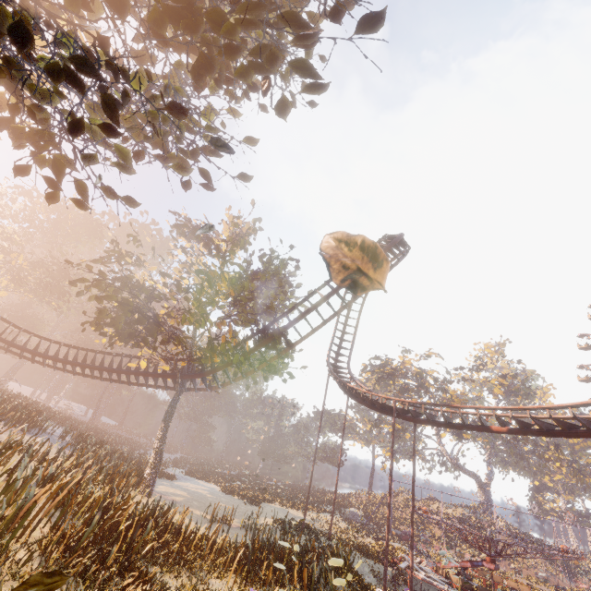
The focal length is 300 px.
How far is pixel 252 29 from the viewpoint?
3.94 meters

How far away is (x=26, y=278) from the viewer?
37469 millimetres

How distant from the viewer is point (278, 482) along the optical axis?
5838 cm

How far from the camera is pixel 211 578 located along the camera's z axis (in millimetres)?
9828

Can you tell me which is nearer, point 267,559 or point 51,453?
point 267,559

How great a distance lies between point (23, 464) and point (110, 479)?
847cm

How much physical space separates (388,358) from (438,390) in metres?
8.80

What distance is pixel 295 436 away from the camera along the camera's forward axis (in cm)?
7688

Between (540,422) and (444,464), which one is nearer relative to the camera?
(540,422)

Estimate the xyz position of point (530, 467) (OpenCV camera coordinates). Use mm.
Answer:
(47470, 34787, 59688)

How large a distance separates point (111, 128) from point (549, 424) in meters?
19.6

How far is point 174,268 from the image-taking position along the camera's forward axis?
20609 mm

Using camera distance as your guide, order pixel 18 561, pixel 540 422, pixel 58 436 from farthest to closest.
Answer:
pixel 58 436
pixel 540 422
pixel 18 561

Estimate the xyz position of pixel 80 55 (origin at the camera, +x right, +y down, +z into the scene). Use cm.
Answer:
(-330, -368, 454)

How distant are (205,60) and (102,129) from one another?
209cm

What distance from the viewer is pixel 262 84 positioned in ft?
17.9

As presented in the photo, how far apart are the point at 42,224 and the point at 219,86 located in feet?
159

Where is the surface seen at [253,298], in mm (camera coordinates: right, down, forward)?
(-2773, 213, 19500)

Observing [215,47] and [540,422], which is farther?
[540,422]

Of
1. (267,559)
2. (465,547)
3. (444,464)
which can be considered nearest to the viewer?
(267,559)

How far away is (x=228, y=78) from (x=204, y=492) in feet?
102

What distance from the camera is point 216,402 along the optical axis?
7081 centimetres

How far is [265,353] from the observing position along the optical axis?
2109 cm
